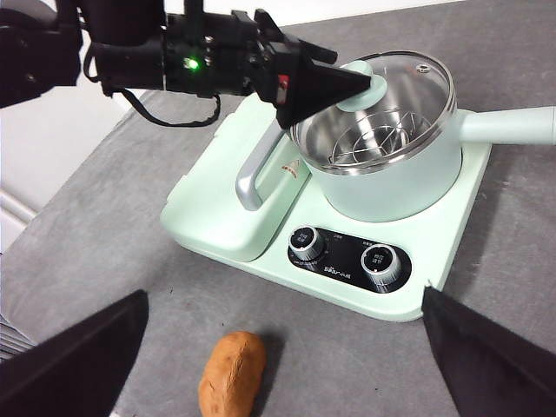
- Listing the potato near (230,381) and the lid near (340,142) by position from left to right, someone accidentally reversed the order. Which ended up last, the lid near (340,142) or the potato near (230,381)?
- The potato
- Does the potato near (230,381) sit sideways between the lid near (340,142) and the image's right edge?
- No
